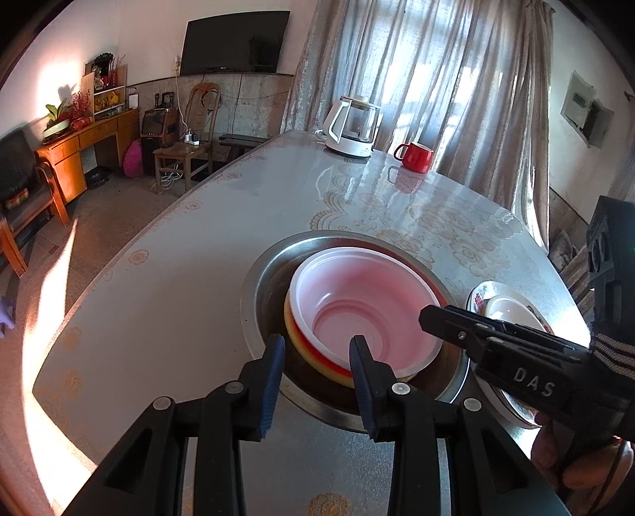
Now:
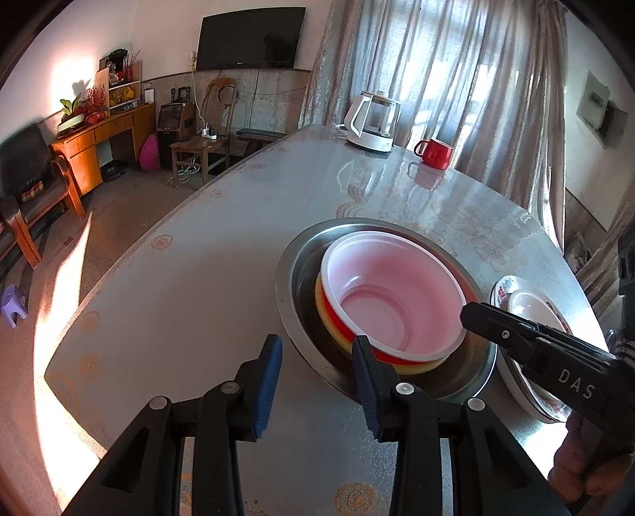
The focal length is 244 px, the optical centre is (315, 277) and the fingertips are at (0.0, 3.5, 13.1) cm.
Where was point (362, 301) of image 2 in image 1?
[338, 316]
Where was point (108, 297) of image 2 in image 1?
[88, 313]
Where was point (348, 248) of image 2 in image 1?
[319, 266]
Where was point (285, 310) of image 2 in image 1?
[249, 330]
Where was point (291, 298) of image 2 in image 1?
[255, 318]
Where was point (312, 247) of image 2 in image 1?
[279, 263]
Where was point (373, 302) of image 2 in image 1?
[349, 316]
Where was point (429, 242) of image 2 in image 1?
[402, 253]
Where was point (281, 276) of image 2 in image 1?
[246, 294]
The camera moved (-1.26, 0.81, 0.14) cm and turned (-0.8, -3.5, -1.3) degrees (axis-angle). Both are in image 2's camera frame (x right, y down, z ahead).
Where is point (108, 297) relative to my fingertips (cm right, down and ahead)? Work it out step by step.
Match in image 1: (88, 313)
Lens distortion: too large to triangulate
Depth by eye: about 16.9 cm
Right of the camera: about -19.8 cm
Down from the camera: about 1.9 cm
Offset = (right, down, depth) - fingertips = (-19.8, 1.9, 16.9) - (0.0, 3.5, 13.1) = (-19.8, -1.6, 3.8) cm
Would the fingertips close on that exact spot? no
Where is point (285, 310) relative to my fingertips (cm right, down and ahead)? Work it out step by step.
Match in image 1: (249, 330)
Lens distortion: too large to triangulate
Depth by eye: about 13.8 cm
Right of the camera = (x - centre x) * depth / focal length = (285 - 315) * 13.8 / 244 = -1.7 cm
Down from the camera = (y - centre y) * depth / focal length = (310 - 277) * 13.8 / 244 = 1.9 cm
Offset = (right, down, depth) - fingertips = (-1.7, 1.9, 13.8) - (0.0, 3.5, 13.1) = (-1.7, -1.6, 0.7) cm
Would the fingertips close on that exact spot? maybe
